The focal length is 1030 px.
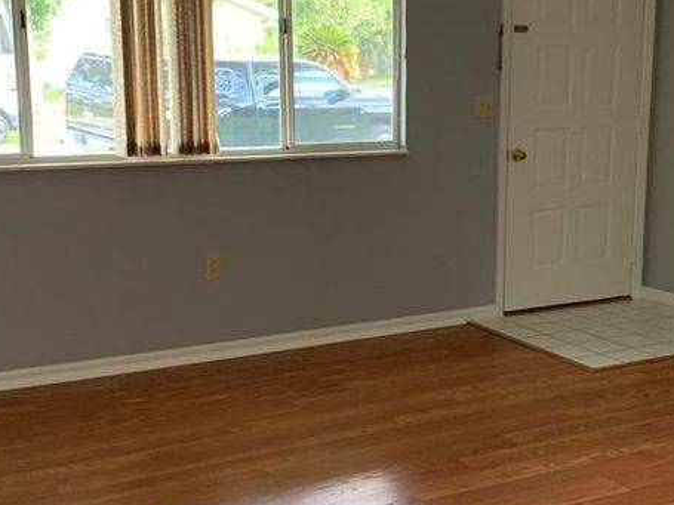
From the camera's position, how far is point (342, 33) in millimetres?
4726

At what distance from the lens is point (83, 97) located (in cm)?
427

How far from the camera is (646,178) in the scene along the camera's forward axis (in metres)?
5.60

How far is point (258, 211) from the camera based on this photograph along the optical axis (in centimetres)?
462

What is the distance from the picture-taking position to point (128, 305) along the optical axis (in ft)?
14.6

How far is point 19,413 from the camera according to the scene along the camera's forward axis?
3953mm

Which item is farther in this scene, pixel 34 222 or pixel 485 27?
pixel 485 27

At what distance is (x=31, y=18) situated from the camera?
412 centimetres

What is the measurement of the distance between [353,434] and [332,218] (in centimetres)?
136

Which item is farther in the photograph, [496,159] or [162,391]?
[496,159]

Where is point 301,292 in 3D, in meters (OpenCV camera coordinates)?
(-0.16, 0.19, 4.77)

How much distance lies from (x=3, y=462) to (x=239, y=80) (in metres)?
1.92

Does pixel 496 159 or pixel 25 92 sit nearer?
pixel 25 92

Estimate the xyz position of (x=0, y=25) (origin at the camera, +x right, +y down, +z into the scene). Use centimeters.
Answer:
(-128, -87, 407)

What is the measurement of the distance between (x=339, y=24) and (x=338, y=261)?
1083 mm

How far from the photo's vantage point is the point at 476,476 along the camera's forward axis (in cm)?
330

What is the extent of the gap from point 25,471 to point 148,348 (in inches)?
45.6

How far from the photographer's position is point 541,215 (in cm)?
534

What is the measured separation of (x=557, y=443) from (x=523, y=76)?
7.28 ft

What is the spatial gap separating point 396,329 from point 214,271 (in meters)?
0.98

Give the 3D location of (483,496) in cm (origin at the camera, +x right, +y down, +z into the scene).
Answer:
(45, 75, 314)
